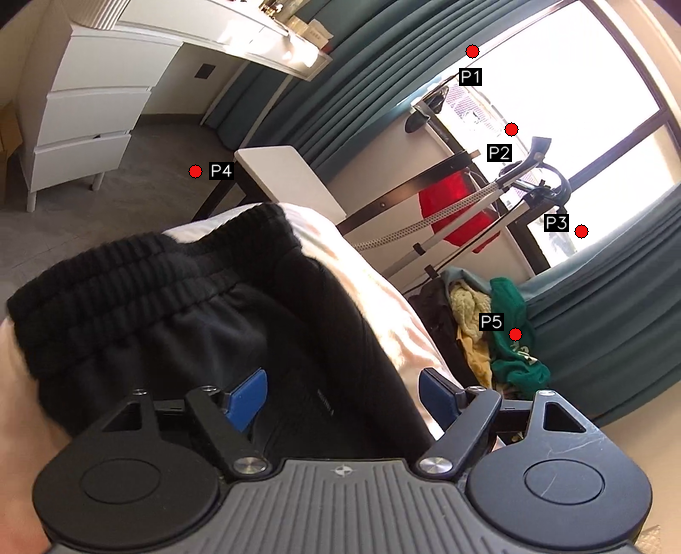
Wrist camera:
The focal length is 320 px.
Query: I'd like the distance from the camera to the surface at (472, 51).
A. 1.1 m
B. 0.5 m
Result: A
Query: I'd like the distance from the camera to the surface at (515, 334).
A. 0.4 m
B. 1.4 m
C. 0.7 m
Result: B
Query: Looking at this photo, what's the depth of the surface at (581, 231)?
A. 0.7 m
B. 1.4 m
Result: B
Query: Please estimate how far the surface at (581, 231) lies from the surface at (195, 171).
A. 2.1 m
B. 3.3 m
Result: A
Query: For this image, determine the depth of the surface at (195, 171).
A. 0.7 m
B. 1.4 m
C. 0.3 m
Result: B
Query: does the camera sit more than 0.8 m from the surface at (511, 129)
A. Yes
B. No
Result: A
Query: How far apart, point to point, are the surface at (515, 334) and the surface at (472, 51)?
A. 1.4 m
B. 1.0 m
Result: A
